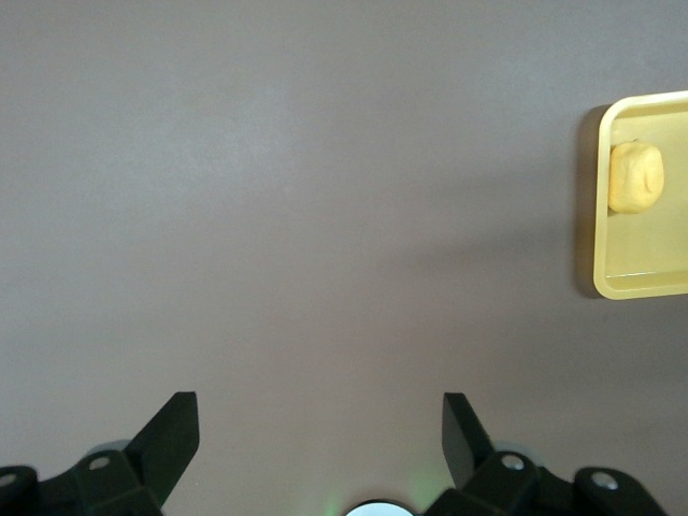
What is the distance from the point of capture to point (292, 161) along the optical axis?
0.550 m

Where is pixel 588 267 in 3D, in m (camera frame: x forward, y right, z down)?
(0.567, 0.331, 0.006)

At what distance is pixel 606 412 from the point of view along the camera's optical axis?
2.015ft

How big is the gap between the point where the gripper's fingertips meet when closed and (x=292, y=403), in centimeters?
49.2

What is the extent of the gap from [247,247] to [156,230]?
5.05 inches

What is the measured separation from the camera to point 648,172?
1.628 feet

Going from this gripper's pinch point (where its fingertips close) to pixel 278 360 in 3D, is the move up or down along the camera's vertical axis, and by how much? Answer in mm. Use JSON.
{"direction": "down", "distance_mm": 82}

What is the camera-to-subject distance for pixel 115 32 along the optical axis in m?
0.516

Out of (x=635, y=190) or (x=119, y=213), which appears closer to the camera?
(x=635, y=190)

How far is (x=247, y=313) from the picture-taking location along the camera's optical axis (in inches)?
23.49

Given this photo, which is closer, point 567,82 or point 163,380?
point 567,82

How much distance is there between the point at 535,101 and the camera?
1.708 feet

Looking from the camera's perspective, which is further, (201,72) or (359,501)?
(359,501)

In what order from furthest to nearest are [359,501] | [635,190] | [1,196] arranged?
[359,501]
[1,196]
[635,190]

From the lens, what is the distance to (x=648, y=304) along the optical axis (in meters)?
0.576

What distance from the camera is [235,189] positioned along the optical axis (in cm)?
55.8

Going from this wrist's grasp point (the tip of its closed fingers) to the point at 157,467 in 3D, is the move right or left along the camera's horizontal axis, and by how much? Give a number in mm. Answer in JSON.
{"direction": "left", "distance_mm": 45}

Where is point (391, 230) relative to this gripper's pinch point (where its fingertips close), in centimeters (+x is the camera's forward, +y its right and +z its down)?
(40.1, 7.1, -10.6)

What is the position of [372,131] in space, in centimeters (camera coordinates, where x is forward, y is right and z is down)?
(53.8, 3.2, -16.9)

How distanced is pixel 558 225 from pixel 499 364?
214mm

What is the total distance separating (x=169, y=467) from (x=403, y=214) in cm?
47.0

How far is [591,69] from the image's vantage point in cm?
50.9

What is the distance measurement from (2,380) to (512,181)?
801mm

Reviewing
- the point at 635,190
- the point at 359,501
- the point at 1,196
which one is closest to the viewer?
the point at 635,190

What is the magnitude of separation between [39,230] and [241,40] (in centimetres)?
38.3

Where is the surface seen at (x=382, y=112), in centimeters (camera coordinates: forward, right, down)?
(53.2, 4.5, -19.2)
